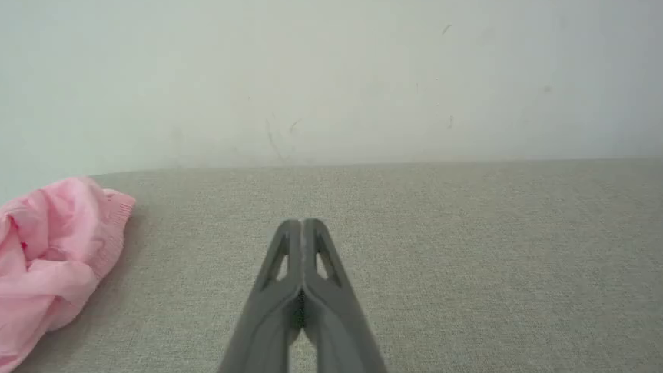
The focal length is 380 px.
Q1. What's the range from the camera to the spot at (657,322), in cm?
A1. approximately 24 centimetres

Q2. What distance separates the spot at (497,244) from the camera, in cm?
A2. approximately 31 centimetres

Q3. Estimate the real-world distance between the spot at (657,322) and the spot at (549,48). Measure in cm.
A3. approximately 38 centimetres

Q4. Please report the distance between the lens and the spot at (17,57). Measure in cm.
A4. approximately 50 centimetres

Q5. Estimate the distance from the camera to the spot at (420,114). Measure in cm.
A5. approximately 55 centimetres

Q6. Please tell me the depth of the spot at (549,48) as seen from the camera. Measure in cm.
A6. approximately 50 centimetres

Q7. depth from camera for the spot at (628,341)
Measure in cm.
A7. approximately 23 centimetres

